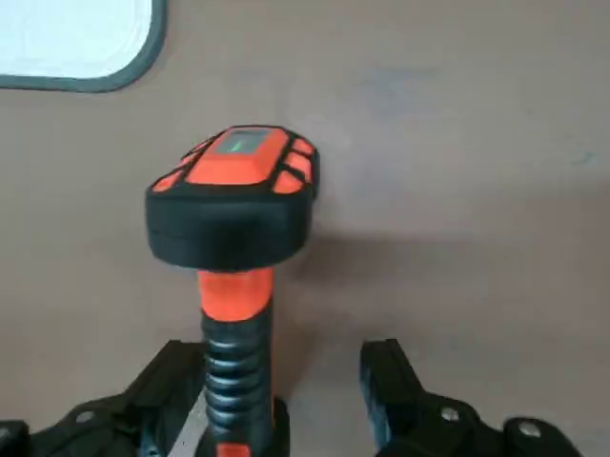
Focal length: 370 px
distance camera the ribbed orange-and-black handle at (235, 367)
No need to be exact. 16 cm
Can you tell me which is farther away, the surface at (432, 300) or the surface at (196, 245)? the surface at (432, 300)
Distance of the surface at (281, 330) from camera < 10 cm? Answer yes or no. no
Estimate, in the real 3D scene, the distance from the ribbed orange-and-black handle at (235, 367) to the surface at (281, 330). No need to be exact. 8 cm
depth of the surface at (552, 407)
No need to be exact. 23 cm
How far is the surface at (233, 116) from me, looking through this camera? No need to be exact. 22 cm
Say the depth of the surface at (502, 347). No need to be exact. 23 cm
